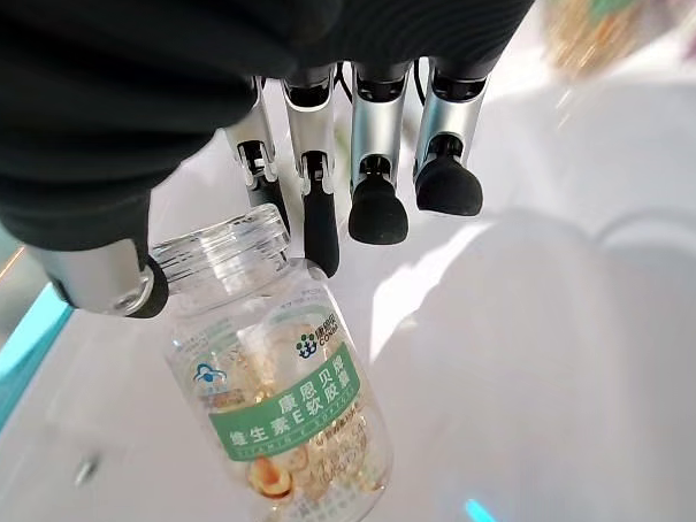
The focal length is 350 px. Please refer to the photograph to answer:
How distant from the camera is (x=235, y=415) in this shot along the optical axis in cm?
7.9

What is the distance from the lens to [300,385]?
0.083m

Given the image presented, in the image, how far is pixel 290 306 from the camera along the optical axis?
0.085 m

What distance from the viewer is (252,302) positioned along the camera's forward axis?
8.3 cm

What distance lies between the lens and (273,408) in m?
0.080

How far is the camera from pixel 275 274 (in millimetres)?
85

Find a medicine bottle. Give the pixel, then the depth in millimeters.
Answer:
[285, 422], 81 millimeters

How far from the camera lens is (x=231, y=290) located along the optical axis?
0.269 ft

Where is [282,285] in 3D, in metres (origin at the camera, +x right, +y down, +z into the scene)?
(-0.016, 0.006, 0.086)

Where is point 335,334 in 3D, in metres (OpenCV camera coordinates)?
(-0.003, 0.019, 0.091)

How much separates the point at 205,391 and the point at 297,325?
0.025 m

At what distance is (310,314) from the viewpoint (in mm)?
87

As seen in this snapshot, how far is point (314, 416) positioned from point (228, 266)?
4.1cm
